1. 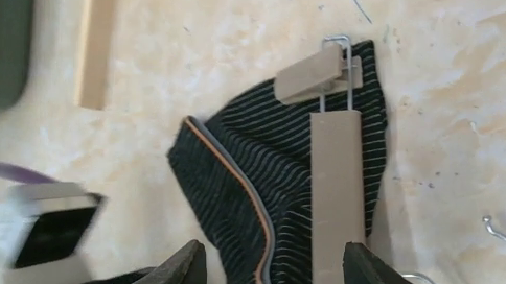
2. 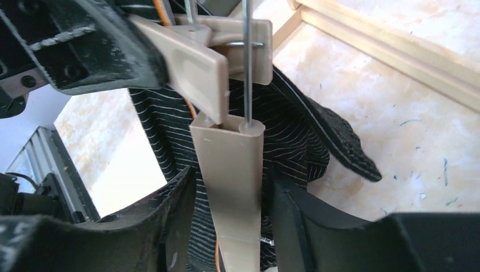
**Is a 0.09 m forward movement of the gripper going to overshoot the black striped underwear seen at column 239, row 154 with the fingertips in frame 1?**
No.

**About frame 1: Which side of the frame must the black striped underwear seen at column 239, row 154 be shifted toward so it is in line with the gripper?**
right

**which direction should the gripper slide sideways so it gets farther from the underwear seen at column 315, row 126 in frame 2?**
left

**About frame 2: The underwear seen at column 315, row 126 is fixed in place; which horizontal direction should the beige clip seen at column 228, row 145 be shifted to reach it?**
right

